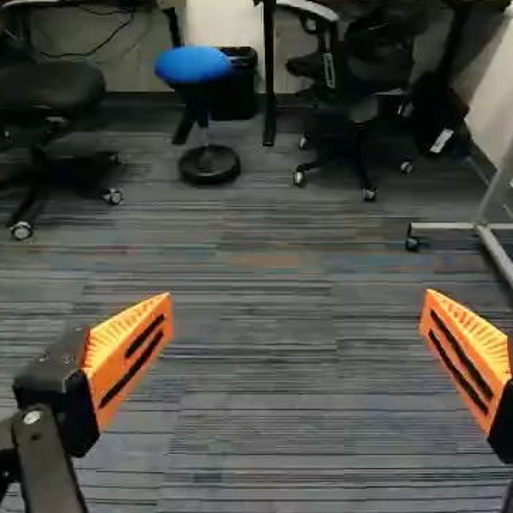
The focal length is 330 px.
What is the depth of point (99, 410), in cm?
12.2
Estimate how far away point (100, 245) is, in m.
1.367
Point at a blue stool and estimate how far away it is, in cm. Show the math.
Location: (193, 69)
Opposite edges: (191, 47), (203, 183)
Apparent size = √((203 − 191)² + (183 − 47)²) = 137 px
Actual size ≈ 59.8 cm
Distance = focal length × actual size ÷ apparent size = 330 × 59.8 ÷ 137 = 144.0 cm
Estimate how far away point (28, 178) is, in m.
1.634
